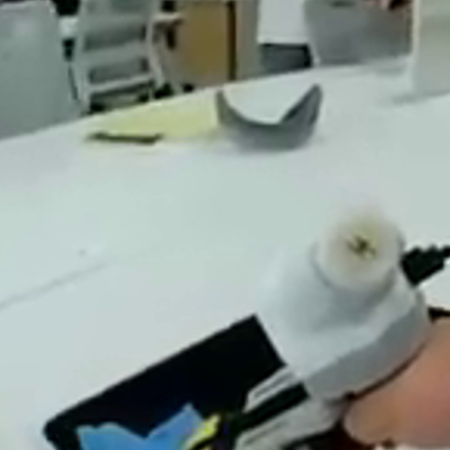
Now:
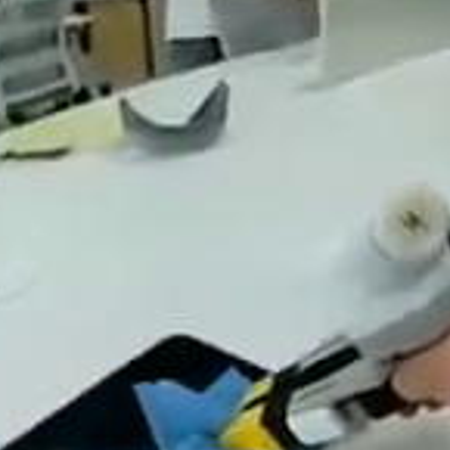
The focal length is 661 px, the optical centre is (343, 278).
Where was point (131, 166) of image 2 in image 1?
[222, 157]
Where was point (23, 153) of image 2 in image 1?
[115, 136]
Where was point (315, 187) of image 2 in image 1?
[401, 193]
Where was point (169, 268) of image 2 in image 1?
[259, 252]
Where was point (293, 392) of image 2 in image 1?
moved
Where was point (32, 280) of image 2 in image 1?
[124, 252]
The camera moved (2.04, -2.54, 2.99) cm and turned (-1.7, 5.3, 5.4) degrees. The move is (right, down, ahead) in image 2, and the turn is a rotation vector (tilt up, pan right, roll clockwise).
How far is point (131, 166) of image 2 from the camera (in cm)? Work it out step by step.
Match in image 1: (222, 157)
Lens distortion: too large to triangulate
Depth ≈ 91.8 cm
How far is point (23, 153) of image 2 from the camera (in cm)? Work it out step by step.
Match in image 1: (115, 136)
Lens distortion: too large to triangulate
Depth ≈ 98.9 cm
